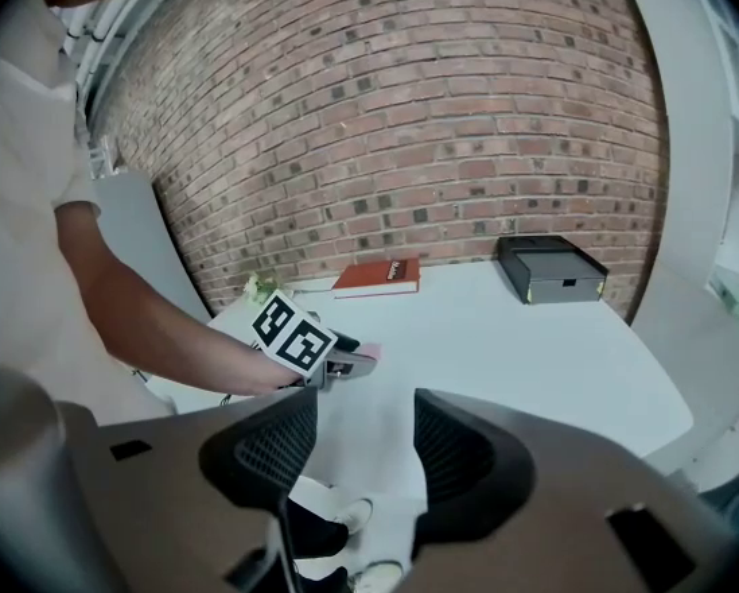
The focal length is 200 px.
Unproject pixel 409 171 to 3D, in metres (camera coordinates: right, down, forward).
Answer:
(0.117, -0.359, 0.525)

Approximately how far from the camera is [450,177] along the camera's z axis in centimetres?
50.8

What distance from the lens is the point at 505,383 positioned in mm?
257

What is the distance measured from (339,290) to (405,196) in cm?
34.4

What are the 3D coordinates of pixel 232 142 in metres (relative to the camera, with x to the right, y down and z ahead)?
(-0.505, -0.565, 0.551)

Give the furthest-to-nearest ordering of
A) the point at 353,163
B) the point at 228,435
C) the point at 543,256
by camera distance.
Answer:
1. the point at 353,163
2. the point at 543,256
3. the point at 228,435

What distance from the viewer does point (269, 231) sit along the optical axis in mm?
721

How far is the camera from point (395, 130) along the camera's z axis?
470 mm

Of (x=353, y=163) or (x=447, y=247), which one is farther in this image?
(x=447, y=247)

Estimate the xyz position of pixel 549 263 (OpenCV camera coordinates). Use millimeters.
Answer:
(430, -77, 388)

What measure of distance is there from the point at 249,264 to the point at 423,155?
80.8cm

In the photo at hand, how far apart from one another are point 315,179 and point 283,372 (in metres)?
0.592

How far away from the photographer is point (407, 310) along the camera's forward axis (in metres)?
0.477

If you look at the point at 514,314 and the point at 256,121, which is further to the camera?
the point at 256,121

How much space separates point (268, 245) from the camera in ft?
2.485

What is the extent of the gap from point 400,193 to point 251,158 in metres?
0.546

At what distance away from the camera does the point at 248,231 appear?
741 mm

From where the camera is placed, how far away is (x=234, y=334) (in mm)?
546

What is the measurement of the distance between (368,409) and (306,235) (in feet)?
2.020

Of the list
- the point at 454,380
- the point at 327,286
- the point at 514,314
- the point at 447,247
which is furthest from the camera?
the point at 327,286

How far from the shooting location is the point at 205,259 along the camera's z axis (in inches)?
34.56

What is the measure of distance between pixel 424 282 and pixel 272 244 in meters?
0.597

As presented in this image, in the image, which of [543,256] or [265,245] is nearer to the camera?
[543,256]
